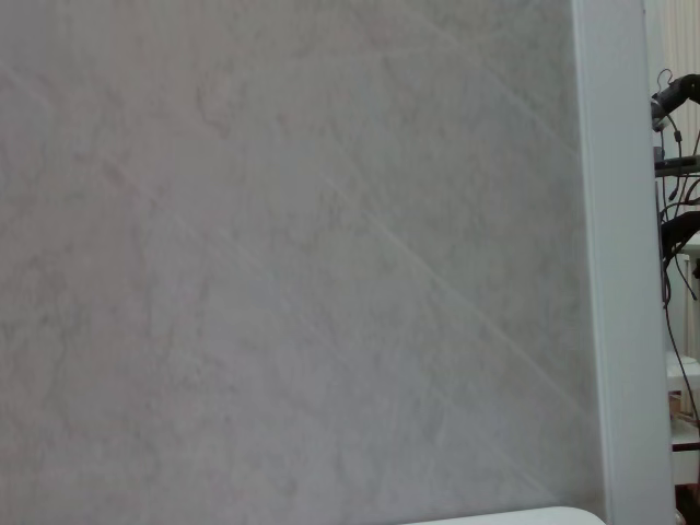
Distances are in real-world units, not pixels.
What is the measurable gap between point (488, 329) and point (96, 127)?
348mm

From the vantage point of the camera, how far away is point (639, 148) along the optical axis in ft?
1.744

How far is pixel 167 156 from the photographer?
51.7 cm

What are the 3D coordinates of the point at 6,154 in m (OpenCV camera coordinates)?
(-0.268, -0.084, 0.511)

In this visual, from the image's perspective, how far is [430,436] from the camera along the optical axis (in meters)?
0.549

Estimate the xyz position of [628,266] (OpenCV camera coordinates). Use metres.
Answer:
(0.220, 0.002, 0.541)

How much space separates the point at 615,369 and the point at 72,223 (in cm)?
45.1

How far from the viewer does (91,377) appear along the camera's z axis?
533mm

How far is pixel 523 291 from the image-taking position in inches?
21.48

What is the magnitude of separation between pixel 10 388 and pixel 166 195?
199 millimetres

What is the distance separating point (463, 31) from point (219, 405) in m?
0.355

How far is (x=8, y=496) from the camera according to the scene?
539mm

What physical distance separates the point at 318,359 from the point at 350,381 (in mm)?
32

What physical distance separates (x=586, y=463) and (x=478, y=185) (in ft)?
0.827

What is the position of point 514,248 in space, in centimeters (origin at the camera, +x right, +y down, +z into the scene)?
(12.8, -1.2, 54.2)

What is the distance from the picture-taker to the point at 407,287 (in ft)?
1.766

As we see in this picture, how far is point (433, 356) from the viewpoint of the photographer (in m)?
0.544

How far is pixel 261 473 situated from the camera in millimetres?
543
